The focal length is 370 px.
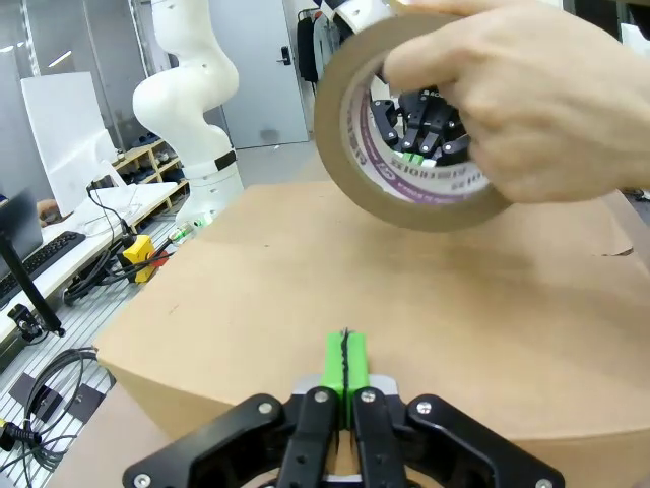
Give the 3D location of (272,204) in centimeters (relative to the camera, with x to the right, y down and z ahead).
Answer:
(-4.8, -4.4, 32.9)

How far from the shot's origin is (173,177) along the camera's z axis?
3124 millimetres

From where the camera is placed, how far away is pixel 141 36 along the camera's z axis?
2737mm

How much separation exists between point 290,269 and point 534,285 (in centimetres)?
15.3

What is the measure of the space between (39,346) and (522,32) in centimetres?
88.6

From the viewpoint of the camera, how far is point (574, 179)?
0.122 meters

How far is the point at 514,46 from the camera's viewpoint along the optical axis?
4.28 inches

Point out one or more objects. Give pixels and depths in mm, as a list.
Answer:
- roll (427, 215): 193 mm

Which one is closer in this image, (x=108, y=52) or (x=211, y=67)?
(x=211, y=67)

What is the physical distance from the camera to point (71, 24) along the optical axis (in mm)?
1955

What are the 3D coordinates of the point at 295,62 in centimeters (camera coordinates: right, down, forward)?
(-31.7, -200.0, 344.7)

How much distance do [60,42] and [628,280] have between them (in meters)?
3.266

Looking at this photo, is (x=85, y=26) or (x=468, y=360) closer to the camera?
(x=468, y=360)

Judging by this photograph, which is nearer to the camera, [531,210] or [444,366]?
[444,366]

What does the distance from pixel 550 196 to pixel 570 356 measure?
0.076 meters

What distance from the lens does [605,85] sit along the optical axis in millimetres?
94

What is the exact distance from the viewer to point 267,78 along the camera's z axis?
3488 millimetres

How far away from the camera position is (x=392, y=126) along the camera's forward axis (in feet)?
1.024
